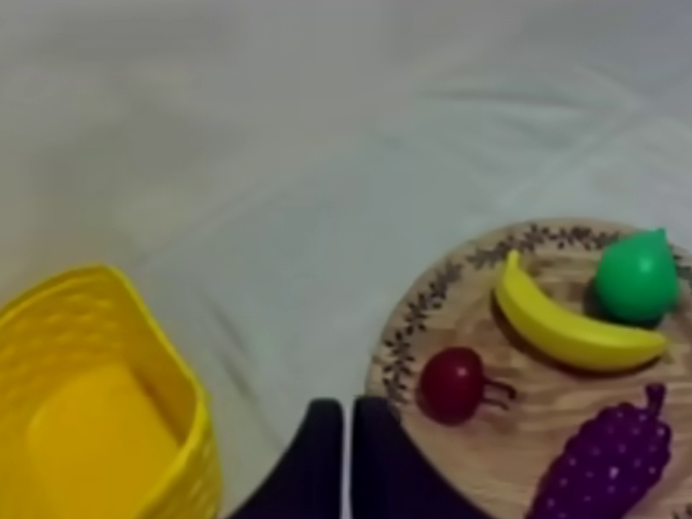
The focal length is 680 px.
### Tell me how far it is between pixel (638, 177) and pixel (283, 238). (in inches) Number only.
14.2

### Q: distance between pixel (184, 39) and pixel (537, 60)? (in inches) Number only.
16.9

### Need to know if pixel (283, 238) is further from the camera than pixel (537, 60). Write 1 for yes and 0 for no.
0

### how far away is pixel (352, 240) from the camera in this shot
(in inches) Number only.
25.3

